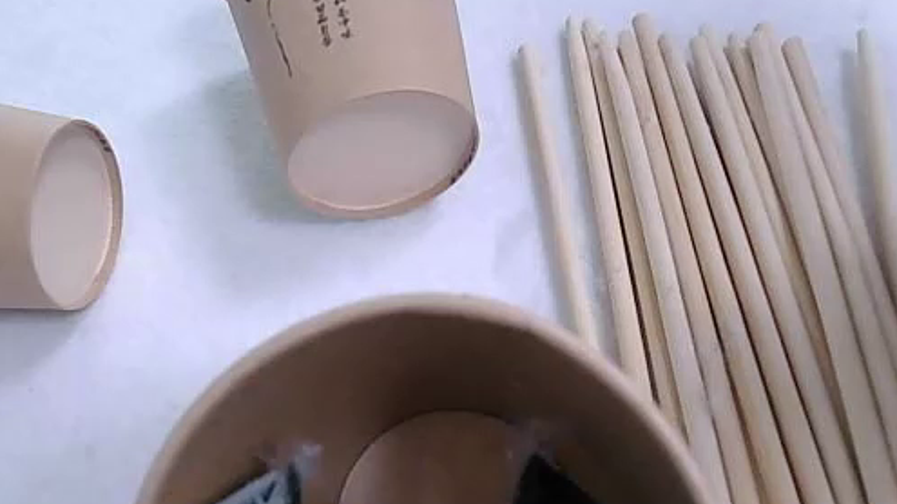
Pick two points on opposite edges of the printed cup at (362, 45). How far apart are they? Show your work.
True size ≈ 5.8 cm
Edges: (248, 63), (459, 31)
Apparent size = √((459 - 248)² + (63 - 31)²) = 213 px
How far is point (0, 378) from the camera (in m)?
0.24
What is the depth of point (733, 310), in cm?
19.8
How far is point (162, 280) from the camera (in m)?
0.25
